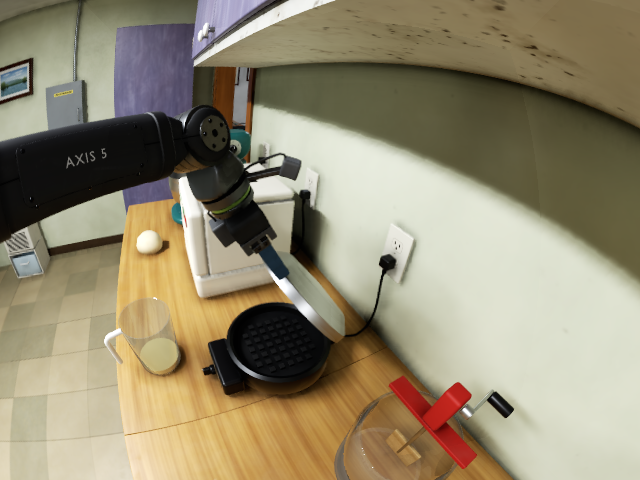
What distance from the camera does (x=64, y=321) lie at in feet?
4.474

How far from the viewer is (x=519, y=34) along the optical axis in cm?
13.0

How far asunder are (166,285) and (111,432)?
41.33 inches

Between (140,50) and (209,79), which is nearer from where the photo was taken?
(140,50)

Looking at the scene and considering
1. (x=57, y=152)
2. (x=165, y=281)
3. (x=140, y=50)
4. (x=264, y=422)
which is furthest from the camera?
(x=140, y=50)

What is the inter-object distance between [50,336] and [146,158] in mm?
2116

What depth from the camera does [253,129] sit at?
4.124ft

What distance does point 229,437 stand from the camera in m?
0.409

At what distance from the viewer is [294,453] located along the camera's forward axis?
15.86 inches

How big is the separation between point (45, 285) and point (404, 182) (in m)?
2.773

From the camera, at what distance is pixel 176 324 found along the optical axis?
618 millimetres

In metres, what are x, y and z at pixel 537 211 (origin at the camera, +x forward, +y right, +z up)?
(0.315, 0.310, 0.041)

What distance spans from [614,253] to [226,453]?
67.3 cm

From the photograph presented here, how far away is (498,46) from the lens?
178mm

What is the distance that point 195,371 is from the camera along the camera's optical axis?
0.519m

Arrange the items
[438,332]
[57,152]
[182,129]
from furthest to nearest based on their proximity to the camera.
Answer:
1. [438,332]
2. [182,129]
3. [57,152]

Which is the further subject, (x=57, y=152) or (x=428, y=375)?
(x=428, y=375)

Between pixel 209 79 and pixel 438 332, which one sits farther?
pixel 209 79

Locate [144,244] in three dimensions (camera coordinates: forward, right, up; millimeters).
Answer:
(809, -584, -15)

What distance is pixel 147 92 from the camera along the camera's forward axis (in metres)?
1.536

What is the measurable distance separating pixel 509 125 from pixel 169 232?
1.082m

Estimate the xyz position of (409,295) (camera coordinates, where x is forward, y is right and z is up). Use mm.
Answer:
(575, 192, -119)

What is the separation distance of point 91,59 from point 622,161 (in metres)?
2.834
